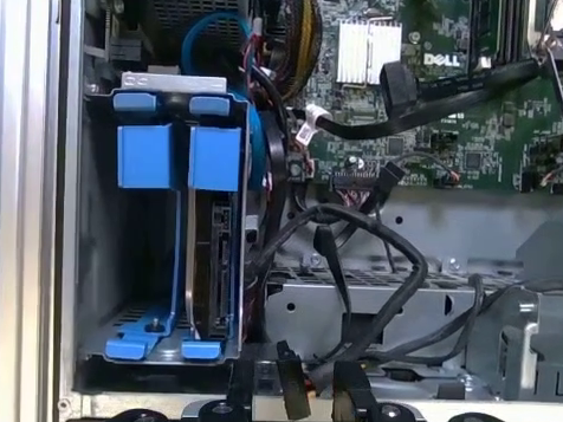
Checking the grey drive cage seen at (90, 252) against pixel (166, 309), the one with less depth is the grey drive cage seen at (90, 252).
